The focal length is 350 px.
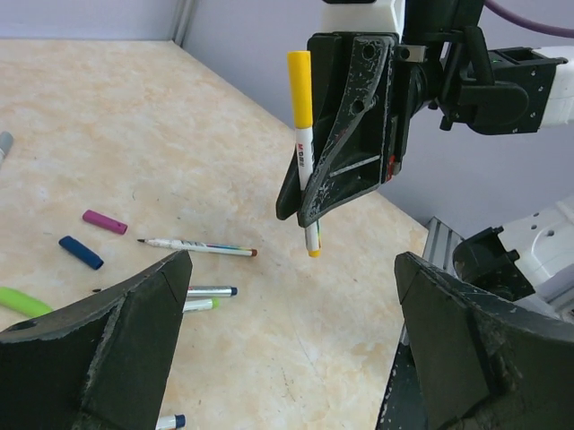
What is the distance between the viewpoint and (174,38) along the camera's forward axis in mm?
826

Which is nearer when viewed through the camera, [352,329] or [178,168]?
[352,329]

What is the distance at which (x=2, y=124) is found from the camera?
0.395m

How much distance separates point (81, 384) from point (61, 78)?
1.880 ft

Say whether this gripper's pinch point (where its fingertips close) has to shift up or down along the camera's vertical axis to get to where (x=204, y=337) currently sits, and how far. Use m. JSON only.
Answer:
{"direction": "down", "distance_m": 0.095}

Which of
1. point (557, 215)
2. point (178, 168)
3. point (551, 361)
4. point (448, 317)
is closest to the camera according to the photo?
point (551, 361)

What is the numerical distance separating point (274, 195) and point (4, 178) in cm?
32.9

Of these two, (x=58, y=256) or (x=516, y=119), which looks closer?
(x=516, y=119)

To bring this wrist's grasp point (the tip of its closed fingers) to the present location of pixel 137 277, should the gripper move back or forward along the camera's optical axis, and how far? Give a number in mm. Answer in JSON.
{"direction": "back", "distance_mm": 36}

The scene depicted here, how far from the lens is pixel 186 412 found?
27.5cm

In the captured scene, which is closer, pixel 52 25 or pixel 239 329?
pixel 239 329

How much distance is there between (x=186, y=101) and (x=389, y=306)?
484 millimetres

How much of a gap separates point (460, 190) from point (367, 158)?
0.554 metres

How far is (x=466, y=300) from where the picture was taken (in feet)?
0.297

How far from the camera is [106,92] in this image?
531 mm

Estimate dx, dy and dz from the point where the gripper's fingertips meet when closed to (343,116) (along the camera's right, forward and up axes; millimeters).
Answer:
(31, 70, 82)

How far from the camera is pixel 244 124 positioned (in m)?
0.667

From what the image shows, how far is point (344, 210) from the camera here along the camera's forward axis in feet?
2.006

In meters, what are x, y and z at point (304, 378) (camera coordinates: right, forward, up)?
(0.013, 0.346, -0.162)

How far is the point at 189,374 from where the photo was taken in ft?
0.975

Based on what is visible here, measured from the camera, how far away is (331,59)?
8.85 inches

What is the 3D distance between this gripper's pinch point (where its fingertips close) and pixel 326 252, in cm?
36.0

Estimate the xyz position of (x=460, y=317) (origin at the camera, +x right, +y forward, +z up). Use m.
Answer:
(0.044, 0.090, -0.026)

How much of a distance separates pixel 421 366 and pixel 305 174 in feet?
0.421

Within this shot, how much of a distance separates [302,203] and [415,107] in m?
0.134

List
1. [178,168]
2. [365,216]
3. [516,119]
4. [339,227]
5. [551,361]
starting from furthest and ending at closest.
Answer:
[365,216] > [339,227] > [178,168] > [516,119] > [551,361]

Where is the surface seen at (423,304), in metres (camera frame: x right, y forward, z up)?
(0.044, 0.115, -0.029)
